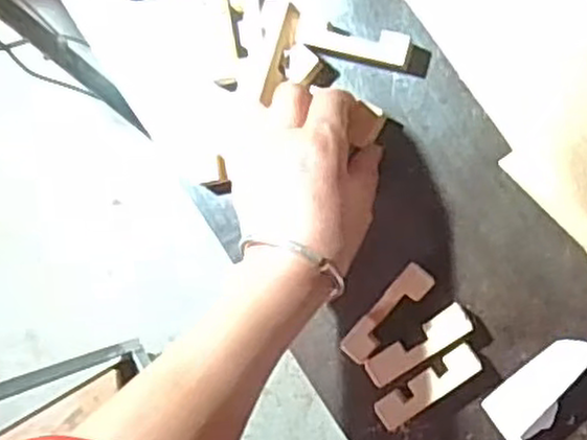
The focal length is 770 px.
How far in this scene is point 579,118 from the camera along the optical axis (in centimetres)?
49.9

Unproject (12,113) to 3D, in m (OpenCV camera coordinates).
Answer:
(-0.506, -0.192, 1.461)

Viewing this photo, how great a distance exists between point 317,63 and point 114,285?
96.5cm

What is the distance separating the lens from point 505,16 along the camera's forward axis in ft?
1.722

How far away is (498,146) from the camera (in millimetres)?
523

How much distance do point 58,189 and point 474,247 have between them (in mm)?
1072

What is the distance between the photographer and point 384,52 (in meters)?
0.534

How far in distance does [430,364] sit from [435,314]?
0.034 meters

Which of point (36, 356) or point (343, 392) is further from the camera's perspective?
point (36, 356)

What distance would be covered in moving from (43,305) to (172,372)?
114.7cm

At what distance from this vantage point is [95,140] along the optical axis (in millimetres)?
1423

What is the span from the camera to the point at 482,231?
52.9cm

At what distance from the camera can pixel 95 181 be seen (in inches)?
56.32

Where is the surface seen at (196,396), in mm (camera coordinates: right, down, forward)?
(-48, 88, 388)

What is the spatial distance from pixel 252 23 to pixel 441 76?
0.140 metres

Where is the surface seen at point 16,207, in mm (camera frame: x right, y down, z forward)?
(-509, -22, 1484)

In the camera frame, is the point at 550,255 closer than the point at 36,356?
Yes

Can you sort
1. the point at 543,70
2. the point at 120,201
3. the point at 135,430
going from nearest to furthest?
the point at 135,430 < the point at 543,70 < the point at 120,201

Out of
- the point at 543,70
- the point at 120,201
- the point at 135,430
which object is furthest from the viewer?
the point at 120,201

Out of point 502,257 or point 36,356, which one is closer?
point 502,257

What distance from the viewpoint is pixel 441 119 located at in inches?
21.13

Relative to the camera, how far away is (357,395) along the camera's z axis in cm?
54.2

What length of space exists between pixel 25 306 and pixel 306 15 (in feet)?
3.626
